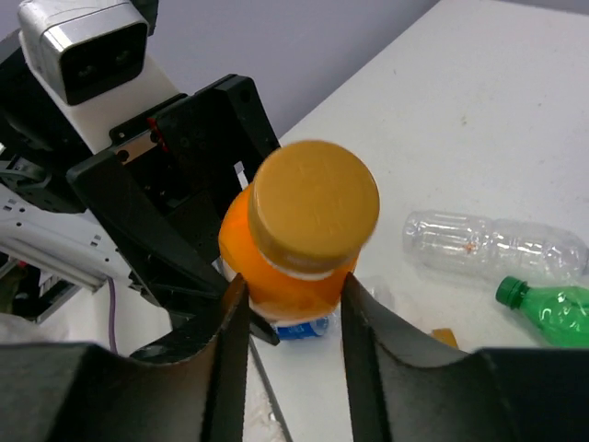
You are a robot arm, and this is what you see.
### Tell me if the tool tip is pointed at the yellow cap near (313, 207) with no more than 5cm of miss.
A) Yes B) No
A)

